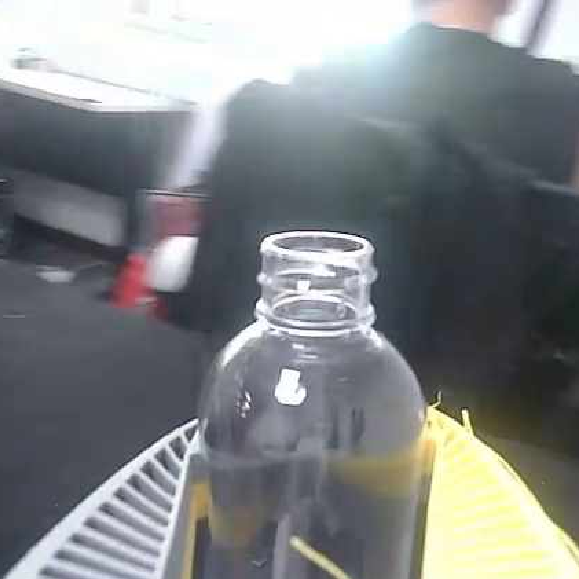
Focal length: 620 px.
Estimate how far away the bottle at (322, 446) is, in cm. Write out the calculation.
True size ≈ 3.8 cm
Opposite edges: (201, 446), (420, 446)
Size in pixels = 420 - 201 = 219 px
Distance = focal length · true size / size in pixels = 620 · 3.8 / 219 = 10.8 cm
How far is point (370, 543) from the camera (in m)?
0.106
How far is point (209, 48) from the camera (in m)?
2.476
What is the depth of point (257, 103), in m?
0.645
